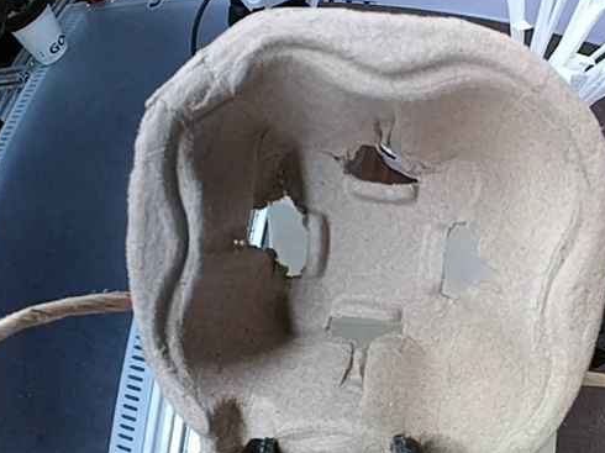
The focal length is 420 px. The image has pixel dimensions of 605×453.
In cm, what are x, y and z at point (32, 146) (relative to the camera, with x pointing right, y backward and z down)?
(-41.6, -54.7, -12.4)

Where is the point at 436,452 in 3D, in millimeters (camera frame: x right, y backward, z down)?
(30, -83, 52)

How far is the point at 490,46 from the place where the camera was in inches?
2.60

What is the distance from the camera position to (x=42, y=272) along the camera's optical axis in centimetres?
46.1

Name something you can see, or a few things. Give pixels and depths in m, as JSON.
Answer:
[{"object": "pulp cup carrier", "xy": [372, 252], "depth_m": 0.109}]

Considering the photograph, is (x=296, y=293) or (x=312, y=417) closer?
(x=312, y=417)

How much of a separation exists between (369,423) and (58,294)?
476mm

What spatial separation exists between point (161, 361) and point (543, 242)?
0.088 metres

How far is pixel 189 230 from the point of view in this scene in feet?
0.305

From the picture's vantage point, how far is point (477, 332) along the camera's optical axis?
0.310 feet

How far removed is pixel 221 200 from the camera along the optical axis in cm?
10.0

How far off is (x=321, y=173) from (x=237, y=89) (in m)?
0.033

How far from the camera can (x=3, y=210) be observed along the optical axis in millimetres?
507

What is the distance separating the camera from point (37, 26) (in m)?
0.546

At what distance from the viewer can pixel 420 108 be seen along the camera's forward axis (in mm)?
80

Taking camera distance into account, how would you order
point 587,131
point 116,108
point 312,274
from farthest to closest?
point 116,108
point 312,274
point 587,131

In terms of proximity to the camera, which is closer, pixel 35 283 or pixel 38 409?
pixel 38 409

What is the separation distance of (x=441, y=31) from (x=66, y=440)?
505 mm
